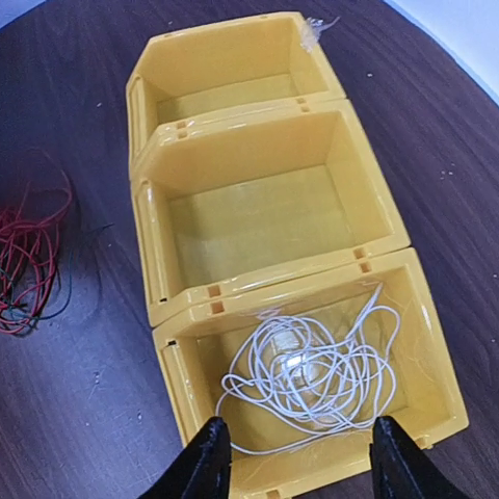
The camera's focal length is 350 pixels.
What lateral offset do the fingertips have to make up to be aligned with the white coil located at 316,384, in mm? Answer: Right: 13 millimetres.
how far do I still have to push forward to be even with the white coil located at 316,384
In mm, please. Answer: Approx. 116 millimetres.
